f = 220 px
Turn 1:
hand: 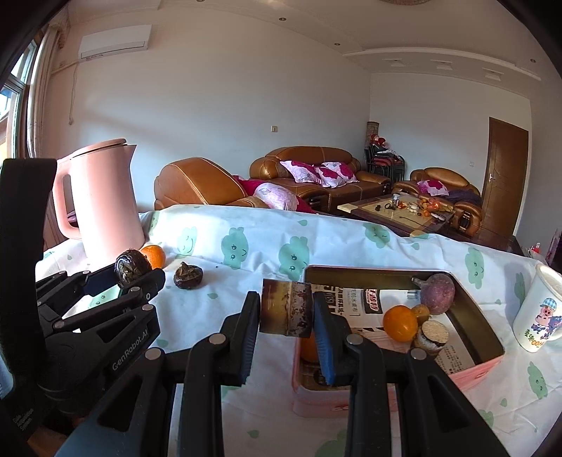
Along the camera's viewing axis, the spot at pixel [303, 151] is 279.7 centimeters out.
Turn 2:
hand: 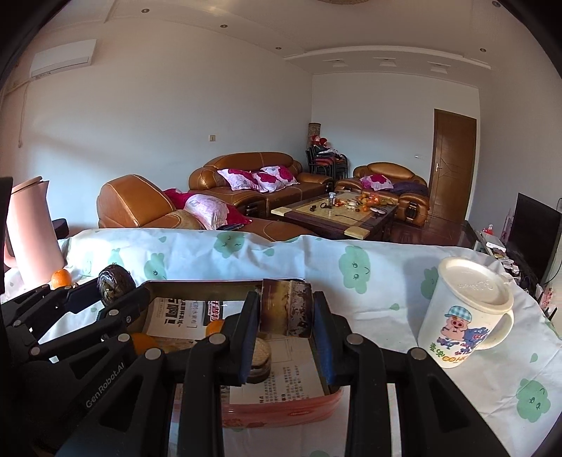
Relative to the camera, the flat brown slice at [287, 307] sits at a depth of 10.9 centimeters.
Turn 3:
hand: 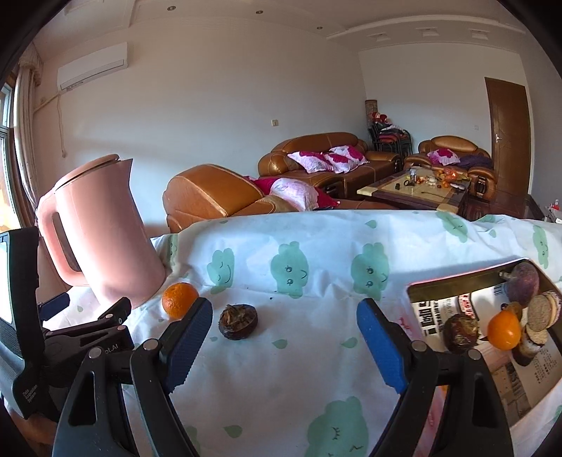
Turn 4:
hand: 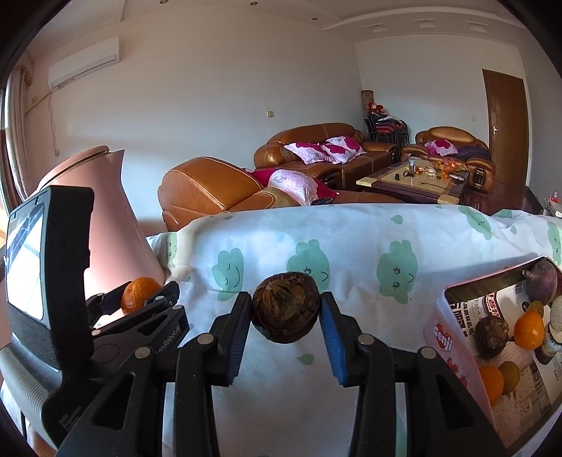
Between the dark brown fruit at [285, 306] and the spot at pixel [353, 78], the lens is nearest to the dark brown fruit at [285, 306].
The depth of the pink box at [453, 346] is 9.8 centimeters.
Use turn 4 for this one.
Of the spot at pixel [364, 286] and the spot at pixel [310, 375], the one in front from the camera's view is the spot at pixel [310, 375].
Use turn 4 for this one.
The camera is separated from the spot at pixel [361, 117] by 358.5 centimeters.
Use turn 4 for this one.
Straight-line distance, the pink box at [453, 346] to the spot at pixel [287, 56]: 345.6 centimeters.
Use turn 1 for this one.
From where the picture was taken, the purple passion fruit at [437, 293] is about 19.4 centimeters away.
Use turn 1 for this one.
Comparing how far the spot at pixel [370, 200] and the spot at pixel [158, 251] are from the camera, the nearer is the spot at pixel [158, 251].
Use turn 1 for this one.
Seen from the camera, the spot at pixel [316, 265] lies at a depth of 23.7 centimeters.
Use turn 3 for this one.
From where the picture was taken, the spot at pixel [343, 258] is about 22.9 centimeters away.
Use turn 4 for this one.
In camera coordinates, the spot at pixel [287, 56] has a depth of 223.0 centimeters.
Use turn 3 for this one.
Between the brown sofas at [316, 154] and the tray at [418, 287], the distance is 240.8 centimeters.
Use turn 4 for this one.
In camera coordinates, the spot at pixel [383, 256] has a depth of 19.7 centimeters.
